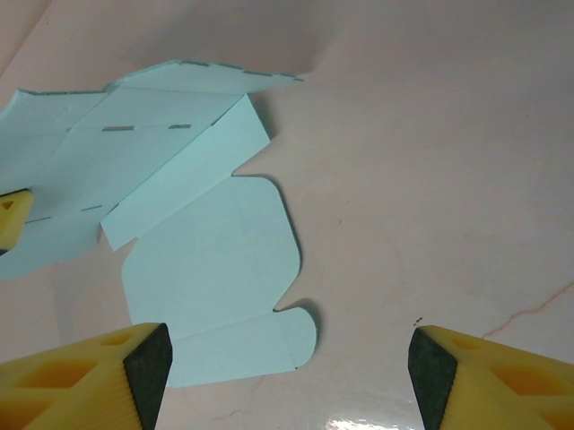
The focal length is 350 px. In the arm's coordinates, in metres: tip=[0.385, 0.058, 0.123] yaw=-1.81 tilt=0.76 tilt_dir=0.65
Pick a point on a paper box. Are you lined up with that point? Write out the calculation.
Paper box: at (211, 269)
Spot straight below the gripper: (415, 277)
Error right in the image ≈ -0.155 m
Error up in the image ≈ -0.012 m (measured in the arm's xy plane; from this camera angle, the point appears above the landing spot)
Image right, in the arm's axes = (cos(yaw), sin(yaw)) = (cos(-1.81), sin(-1.81)) = (-0.237, -0.972)
Image up, in the arm's axes = (-sin(yaw), cos(yaw)) = (0.972, -0.237)
Move = error right · image right + error up · image up = -0.155 · (-0.237, -0.972) + (-0.012) · (0.972, -0.237) = (0.025, 0.154) m
Target = tip + move = (0.385, 0.058) + (0.025, 0.154) = (0.410, 0.212) m
Distance to move = √(0.025² + 0.154²) = 0.156 m
Lined up (within 0.02 m)? 0.156 ≥ 0.02, so no
